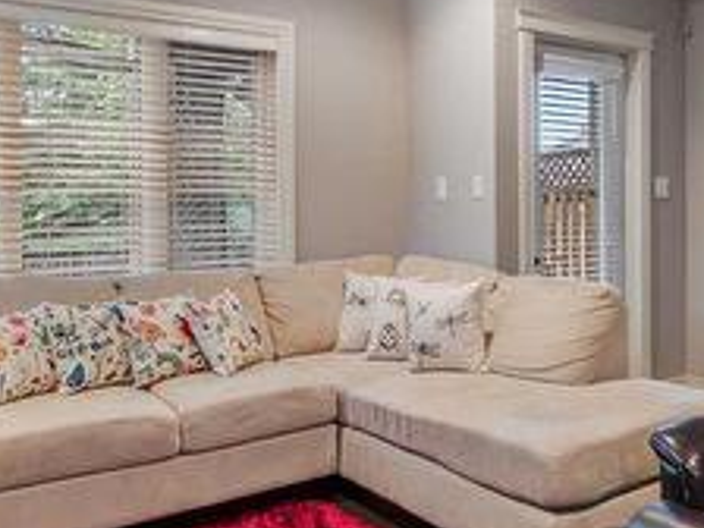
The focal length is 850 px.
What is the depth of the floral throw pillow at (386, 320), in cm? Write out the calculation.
Edges: (390, 279), (386, 360)
Real size ≈ 34.9 cm
Size in the image = √((390 − 386)² + (360 − 279)²) = 81 px
Distance from the camera = focal length × real size / size in the image = 850 × 34.9 / 81 = 366.2 cm
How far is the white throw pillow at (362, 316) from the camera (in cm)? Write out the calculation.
Edges: (367, 273), (355, 352)
Real size ≈ 36.0 cm
Size in the image = √((367 − 355)² + (352 − 273)²) = 80 px
Distance from the camera = focal length × real size / size in the image = 850 × 36.0 / 80 = 382.5 cm
